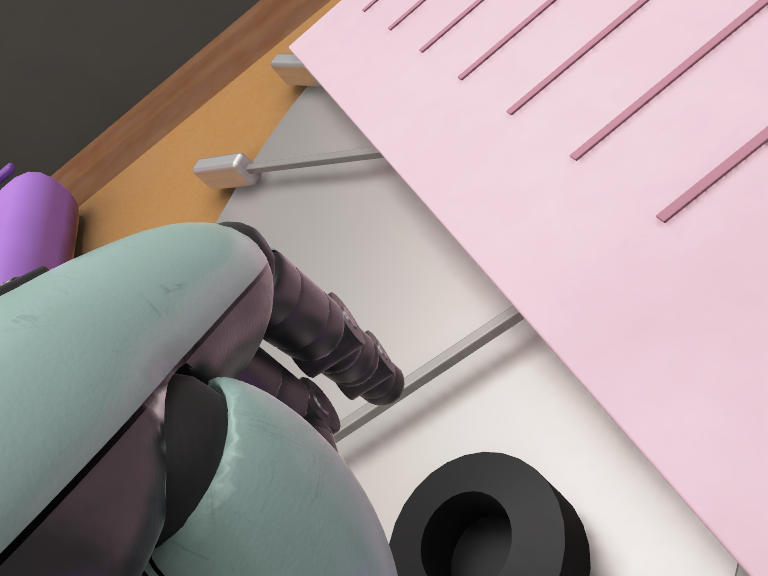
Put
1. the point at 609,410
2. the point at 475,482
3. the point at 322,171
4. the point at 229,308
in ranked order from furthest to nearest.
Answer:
the point at 322,171 > the point at 475,482 > the point at 609,410 > the point at 229,308

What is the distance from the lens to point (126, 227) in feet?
2.23

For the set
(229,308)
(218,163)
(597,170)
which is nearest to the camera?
(229,308)

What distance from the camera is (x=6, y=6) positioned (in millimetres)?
2480

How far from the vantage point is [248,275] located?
0.12 m

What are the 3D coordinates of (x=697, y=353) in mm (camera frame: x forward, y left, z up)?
(227, -97, -20)

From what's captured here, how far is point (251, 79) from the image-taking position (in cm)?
71.4

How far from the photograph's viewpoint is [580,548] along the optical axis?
0.818 feet

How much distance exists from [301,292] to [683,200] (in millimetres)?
169

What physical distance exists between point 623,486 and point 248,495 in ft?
0.70

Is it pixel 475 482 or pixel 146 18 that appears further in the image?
pixel 146 18

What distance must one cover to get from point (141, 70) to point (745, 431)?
2829 mm

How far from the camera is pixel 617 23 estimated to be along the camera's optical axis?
354 mm

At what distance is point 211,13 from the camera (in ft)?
8.70

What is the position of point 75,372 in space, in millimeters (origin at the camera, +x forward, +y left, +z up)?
(75, 32, -9)

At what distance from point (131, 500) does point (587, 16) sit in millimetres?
365

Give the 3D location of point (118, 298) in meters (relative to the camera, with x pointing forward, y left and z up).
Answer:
(0.091, 0.033, -0.001)

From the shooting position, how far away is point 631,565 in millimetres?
249

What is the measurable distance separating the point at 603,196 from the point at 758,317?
0.09 metres

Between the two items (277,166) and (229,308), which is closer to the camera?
(229,308)

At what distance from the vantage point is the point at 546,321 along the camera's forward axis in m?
0.27

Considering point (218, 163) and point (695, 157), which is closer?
point (695, 157)

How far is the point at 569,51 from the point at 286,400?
0.884ft
